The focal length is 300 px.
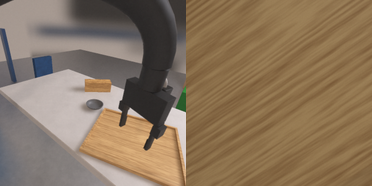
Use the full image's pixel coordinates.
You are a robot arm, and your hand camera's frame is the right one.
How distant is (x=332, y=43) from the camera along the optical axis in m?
0.19

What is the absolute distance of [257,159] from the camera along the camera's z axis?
207mm

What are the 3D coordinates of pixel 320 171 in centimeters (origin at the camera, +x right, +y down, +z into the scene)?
(2.8, 5.2, 20.0)

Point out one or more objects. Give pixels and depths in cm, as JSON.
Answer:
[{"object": "tray", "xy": [298, 75], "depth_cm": 19.8}]

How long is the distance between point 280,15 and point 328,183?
116 millimetres

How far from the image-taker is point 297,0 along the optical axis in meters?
0.20

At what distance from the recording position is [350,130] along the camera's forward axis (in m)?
0.20

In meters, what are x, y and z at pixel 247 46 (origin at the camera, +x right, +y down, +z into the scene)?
(-0.020, -0.031, 0.202)

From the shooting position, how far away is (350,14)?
0.19m

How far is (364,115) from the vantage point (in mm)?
193

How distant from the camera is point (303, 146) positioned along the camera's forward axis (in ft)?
0.66

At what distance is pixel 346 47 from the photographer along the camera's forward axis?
0.629ft
